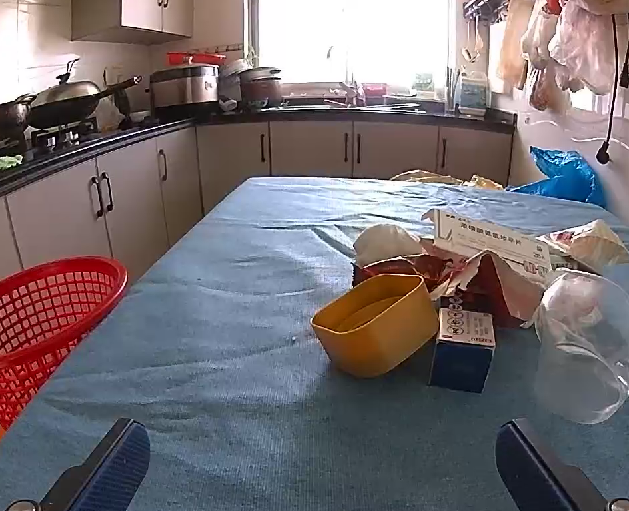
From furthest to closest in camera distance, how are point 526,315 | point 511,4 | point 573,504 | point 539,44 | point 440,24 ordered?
point 440,24 → point 511,4 → point 539,44 → point 526,315 → point 573,504

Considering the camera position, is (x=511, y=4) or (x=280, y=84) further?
(x=280, y=84)

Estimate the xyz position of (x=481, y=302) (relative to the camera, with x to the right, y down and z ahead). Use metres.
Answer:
(0.108, 0.029, 0.247)

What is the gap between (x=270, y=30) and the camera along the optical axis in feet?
7.104

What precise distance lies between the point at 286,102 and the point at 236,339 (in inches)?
82.87

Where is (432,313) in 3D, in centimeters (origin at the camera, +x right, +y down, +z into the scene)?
(6.7, 3.2, 22.5)

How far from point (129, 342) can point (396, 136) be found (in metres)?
1.617

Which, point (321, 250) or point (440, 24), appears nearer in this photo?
point (321, 250)

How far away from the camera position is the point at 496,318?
25.2cm

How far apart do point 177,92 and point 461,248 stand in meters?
1.784

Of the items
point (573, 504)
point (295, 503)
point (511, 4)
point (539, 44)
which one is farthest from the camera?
point (511, 4)

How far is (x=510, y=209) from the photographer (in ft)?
1.961

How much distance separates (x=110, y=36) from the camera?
1.623m

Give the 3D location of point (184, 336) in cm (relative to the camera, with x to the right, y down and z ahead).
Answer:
(-9.3, 5.6, 27.7)

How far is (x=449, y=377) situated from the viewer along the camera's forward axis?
0.222 meters

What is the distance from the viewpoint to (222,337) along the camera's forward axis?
277mm

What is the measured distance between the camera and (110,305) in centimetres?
30.5

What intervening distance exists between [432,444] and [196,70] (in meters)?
1.911

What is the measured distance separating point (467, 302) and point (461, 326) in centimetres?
2.8

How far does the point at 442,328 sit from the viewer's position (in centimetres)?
22.7

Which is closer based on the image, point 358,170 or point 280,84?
point 358,170

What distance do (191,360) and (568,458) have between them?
0.236 m

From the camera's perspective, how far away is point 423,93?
6.882 feet
